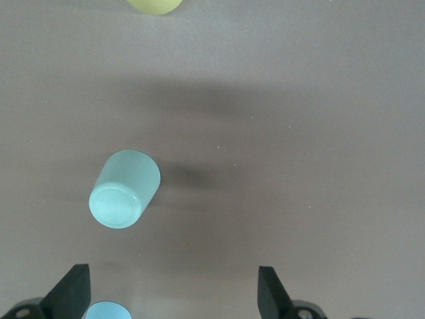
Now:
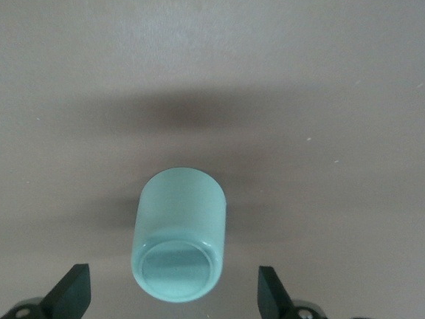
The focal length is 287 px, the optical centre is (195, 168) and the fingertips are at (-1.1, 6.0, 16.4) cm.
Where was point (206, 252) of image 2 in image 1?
[133, 202]
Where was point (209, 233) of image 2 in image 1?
[138, 193]
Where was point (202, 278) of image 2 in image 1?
[128, 216]
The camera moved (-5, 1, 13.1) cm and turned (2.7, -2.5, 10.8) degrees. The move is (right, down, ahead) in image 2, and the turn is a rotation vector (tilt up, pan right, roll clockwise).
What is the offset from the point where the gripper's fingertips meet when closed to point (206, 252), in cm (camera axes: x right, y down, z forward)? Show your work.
Match in image 1: (133, 202)
Lens distortion: small
Without the rotation = (133, 202) rotated by (-2.7, 2.5, -10.8) degrees = (154, 225)
Disparity in x = 154 - 206 = -52 px
Pixels from centre = 154 - 195 = -41 px
Depth = (focal length · move right - pixels from centre · move ahead) / disparity = (287 · (-5) - (-41) · 13.1) / (-52) = (-1435 - (-537.1)) / (-52) = -897.9 / (-52) = 17.3 cm
Right of the camera = (x - centre x) · depth / focal length = (206 - 195) · 17.3 / 287 = 0.7 cm
Down from the camera = (y - centre y) · depth / focal length = (252 - 168) · 17.3 / 287 = 5.1 cm
Offset = (right, down, depth) - fingertips = (0.7, 5.1, 17.3) - (-1.1, 6.0, 16.4) = (1.8, -0.9, 0.9) cm
Between the fingers? maybe
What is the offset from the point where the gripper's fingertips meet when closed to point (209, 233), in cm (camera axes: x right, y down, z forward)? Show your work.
Match in image 1: (138, 193)
Lens distortion: small
Without the rotation = (138, 193) rotated by (-2.7, 2.5, -10.8) degrees = (157, 215)
Disparity in x = 157 - 209 = -52 px
Pixels from centre = 157 - 195 = -38 px
Depth = (focal length · move right - pixels from centre · move ahead) / disparity = (287 · (-5) - (-38) · 13.1) / (-52) = (-1435 - (-497.8)) / (-52) = -937.2 / (-52) = 18.0 cm
Right of the camera = (x - centre x) · depth / focal length = (209 - 195) · 18.0 / 287 = 0.9 cm
Down from the camera = (y - centre y) · depth / focal length = (233 - 168) · 18.0 / 287 = 4.1 cm
Offset = (right, down, depth) - fingertips = (0.9, 4.1, 18.0) - (-1.1, 6.0, 16.4) = (2.0, -1.9, 1.6) cm
Between the fingers? no
